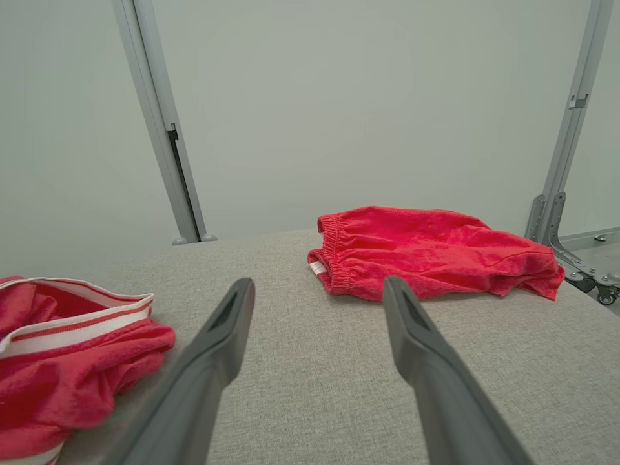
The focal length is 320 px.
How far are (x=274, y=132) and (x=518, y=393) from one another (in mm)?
672

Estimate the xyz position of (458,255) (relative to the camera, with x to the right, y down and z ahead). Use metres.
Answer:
(0.158, 0.025, 0.338)

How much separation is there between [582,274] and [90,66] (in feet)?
4.193

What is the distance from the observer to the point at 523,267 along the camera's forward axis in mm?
300

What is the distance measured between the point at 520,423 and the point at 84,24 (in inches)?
34.34

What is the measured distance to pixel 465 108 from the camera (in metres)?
0.792

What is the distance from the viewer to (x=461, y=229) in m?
0.395

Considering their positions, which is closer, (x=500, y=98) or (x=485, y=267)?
(x=485, y=267)

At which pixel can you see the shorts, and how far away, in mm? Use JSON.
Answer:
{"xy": [436, 252], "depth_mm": 332}

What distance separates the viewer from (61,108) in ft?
2.172

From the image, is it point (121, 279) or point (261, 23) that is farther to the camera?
point (261, 23)

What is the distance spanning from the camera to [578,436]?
0.175 metres

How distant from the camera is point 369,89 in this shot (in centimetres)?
74.3

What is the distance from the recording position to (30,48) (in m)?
0.617

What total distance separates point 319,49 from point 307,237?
1.498ft

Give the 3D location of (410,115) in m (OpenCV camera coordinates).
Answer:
(0.238, -0.276, 0.779)

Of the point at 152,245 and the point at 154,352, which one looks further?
the point at 152,245

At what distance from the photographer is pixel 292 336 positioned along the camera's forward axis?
266 millimetres

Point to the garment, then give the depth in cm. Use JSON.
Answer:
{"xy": [29, 349], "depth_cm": 17.4}
